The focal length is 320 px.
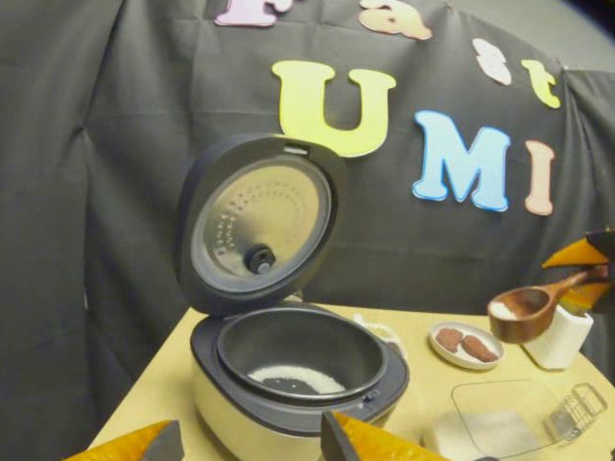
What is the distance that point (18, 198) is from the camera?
46.2cm

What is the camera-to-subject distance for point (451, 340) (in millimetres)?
661

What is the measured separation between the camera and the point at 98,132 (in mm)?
689

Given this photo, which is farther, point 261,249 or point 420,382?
point 420,382

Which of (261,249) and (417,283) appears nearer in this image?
(261,249)

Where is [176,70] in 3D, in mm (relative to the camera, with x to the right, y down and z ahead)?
(-342, -546, 729)

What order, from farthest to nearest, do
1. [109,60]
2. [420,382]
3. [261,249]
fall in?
[109,60]
[420,382]
[261,249]

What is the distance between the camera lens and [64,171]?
59.8cm

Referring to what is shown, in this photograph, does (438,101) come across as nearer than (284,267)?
No

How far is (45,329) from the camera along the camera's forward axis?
0.51 metres

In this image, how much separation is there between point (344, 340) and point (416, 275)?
526mm

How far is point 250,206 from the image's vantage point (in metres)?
0.38

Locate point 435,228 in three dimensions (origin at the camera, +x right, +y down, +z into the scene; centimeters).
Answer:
(37.8, -1.9, 86.4)

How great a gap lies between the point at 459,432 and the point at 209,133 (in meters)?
0.91

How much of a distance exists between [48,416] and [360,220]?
1.06 meters

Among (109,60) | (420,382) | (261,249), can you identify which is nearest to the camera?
(261,249)

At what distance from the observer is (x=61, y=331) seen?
566mm

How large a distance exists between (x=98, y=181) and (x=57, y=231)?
200 millimetres

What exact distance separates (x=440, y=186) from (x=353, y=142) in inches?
11.43

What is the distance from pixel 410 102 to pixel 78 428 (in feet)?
4.82

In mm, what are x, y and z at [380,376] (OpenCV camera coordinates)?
(86, 176, 299)

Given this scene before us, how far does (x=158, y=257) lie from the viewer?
2.532 ft

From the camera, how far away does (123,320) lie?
776 mm
